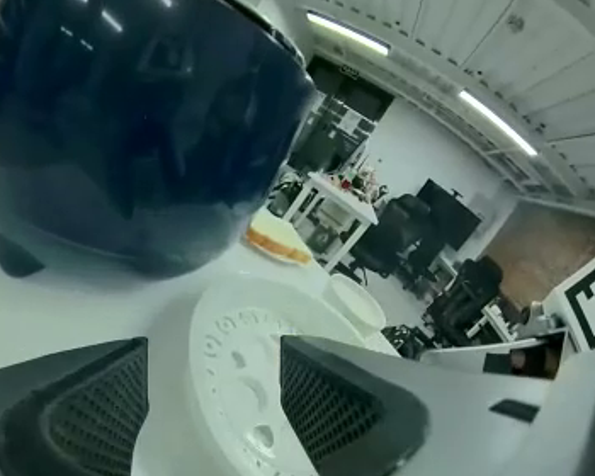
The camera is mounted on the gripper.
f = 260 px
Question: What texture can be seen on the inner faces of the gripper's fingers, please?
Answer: A grid of small bumps or dimples

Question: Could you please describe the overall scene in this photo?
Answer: A gripper with two dark fingers is over a white surface, close to a large, glossy dark blue rounded object and a pale item with holes in it. A piece of what looks like bread lies nearby. Beyond is a room with desks, black office chairs, a monitor and strip lights on the ceiling.

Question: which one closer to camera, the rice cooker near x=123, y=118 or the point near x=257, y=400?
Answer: That's the rice cooker.

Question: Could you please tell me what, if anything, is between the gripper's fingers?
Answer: A pale, rounded item with holes

